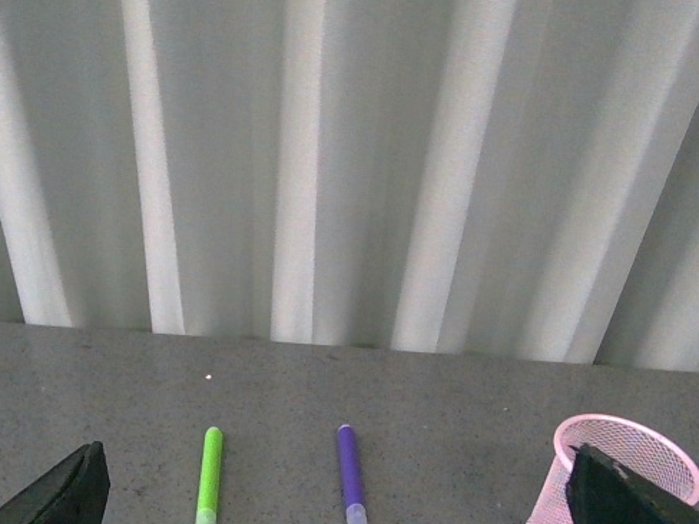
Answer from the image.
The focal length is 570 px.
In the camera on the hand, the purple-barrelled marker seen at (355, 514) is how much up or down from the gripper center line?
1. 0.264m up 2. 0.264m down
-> 2
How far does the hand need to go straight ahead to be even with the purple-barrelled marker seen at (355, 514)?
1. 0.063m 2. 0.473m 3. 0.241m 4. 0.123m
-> 3
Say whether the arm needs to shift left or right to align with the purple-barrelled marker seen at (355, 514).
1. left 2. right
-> 2
